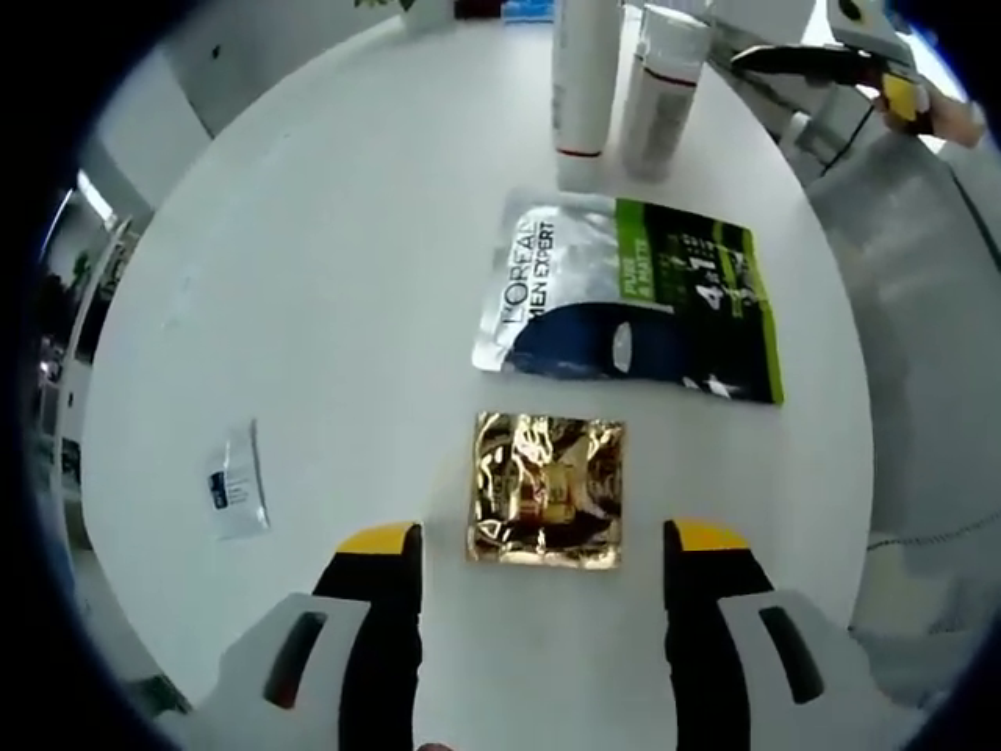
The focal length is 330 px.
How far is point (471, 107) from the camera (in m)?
0.217
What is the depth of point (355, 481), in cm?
13.2
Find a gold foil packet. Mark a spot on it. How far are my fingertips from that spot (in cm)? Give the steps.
Where the fingertips would meet: pixel (525, 512), depth ≈ 12.4 cm
Gold foil packet: pixel (548, 484), depth ≈ 13.1 cm
Ahead = object depth - fingertip depth = 13.1 - 12.4 = 0.7 cm
Right of the fingertips ≈ 0.9 cm
Down from the fingertips ≈ -1.0 cm
Straight-line distance = sqrt(ahead^2 + right^2 + down^2) = sqrt(0.7^2 + 0.9^2 + (-1.0)^2) = 1.5 cm
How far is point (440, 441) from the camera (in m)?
0.137
